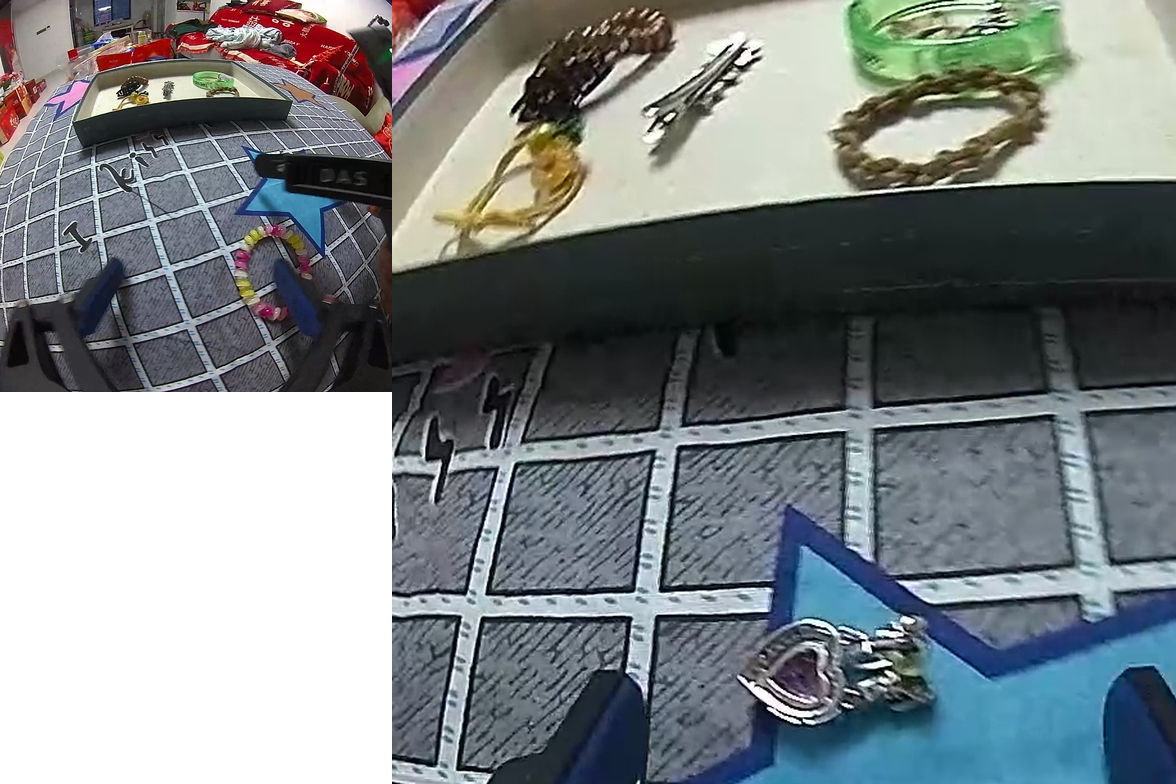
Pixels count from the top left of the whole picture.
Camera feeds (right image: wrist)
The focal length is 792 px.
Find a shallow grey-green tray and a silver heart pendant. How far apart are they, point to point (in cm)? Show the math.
Shallow grey-green tray: at (787, 269), depth ≈ 16.8 cm
Silver heart pendant: at (835, 689), depth ≈ 13.0 cm
Gap in the image plane ≈ 8.2 cm
Depth gap = 16.8 - 13.0 = 3.8 cm
Straight-line distance = √(gap in the image plane² + depth gap²) = √(8.2² + 3.8²) = 9.0 cm
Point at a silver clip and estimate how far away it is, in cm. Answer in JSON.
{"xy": [699, 94], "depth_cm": 23.6}
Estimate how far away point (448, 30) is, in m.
0.376
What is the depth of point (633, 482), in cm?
16.6
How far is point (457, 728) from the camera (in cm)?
14.2
